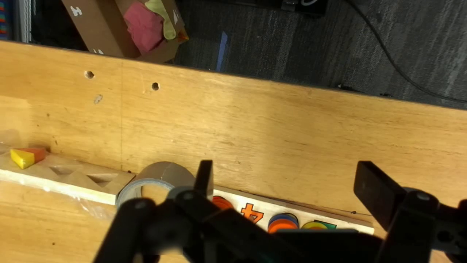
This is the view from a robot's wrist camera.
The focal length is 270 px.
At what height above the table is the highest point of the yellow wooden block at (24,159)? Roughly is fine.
5 centimeters
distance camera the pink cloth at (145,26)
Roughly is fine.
111 centimeters
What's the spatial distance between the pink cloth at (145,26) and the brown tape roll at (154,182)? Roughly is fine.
100 centimeters
